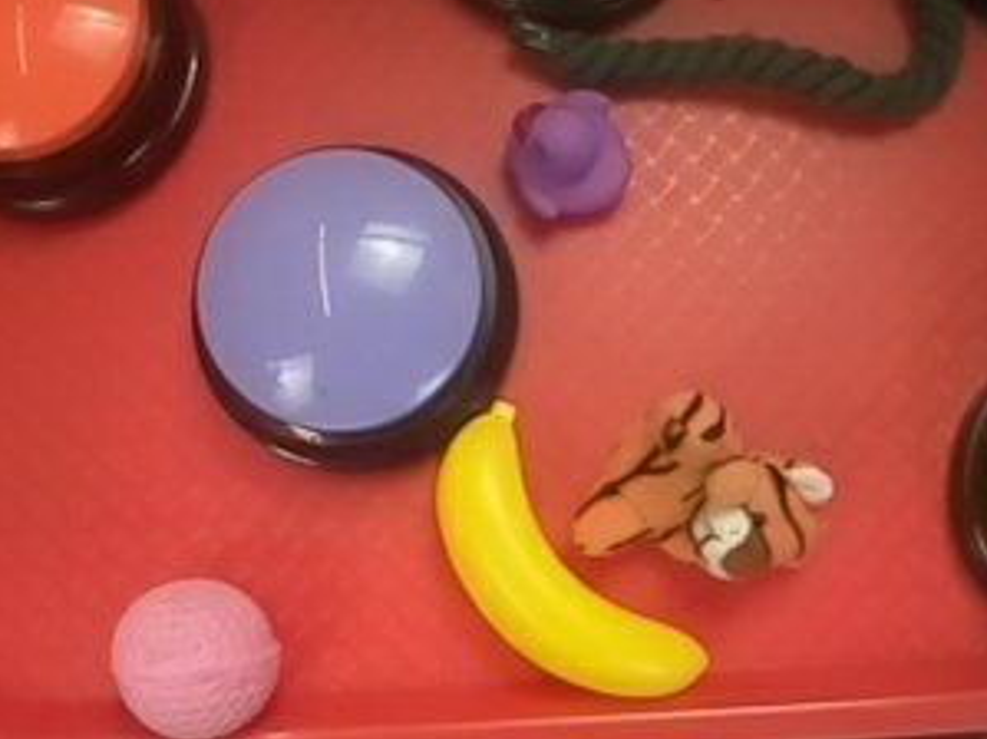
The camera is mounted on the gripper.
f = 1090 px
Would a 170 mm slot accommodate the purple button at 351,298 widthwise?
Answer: yep
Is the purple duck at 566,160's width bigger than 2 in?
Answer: nope
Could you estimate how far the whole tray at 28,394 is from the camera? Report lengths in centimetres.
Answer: Maybe 29.5 cm.
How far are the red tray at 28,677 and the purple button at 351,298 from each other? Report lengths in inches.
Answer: My estimate is 5.3 in.
